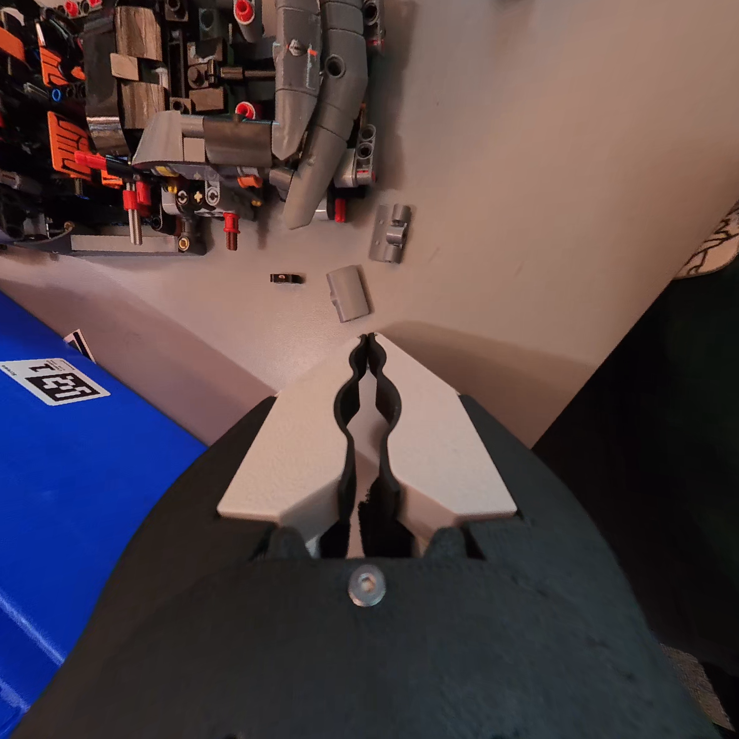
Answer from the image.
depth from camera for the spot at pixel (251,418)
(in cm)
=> 8.7cm
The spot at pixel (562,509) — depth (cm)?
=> 6.4cm
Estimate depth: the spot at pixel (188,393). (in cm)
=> 18.6cm
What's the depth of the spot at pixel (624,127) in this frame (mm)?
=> 117mm
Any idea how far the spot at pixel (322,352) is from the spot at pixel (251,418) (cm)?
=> 7.9cm
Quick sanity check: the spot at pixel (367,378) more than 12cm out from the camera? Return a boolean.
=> true
